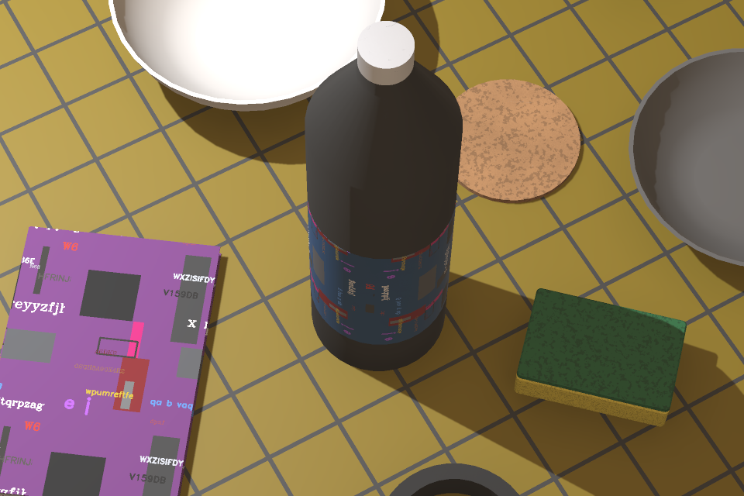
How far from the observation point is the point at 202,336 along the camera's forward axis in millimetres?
1298

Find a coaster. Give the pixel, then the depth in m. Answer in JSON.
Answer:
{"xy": [515, 141], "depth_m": 1.378}

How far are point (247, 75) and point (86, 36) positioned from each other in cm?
12.0

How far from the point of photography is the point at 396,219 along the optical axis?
112.3 centimetres

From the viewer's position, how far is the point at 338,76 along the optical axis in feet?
3.59

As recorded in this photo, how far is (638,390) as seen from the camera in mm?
1262

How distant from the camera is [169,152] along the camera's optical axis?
1.38 meters

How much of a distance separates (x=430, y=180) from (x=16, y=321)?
0.34 metres

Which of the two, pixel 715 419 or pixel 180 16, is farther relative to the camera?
pixel 180 16

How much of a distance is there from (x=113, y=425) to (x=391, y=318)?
0.629 ft

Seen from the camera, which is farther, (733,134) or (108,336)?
(733,134)

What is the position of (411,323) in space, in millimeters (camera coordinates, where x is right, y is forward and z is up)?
(25, 1248, -47)

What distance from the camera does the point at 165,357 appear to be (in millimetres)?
1291

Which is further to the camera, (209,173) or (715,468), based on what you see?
(209,173)

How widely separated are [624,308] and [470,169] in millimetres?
154

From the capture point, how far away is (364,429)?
1280mm

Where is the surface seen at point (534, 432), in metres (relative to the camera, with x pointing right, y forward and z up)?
(0.104, 1.280, -0.117)

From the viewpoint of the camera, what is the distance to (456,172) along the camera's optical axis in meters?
1.14
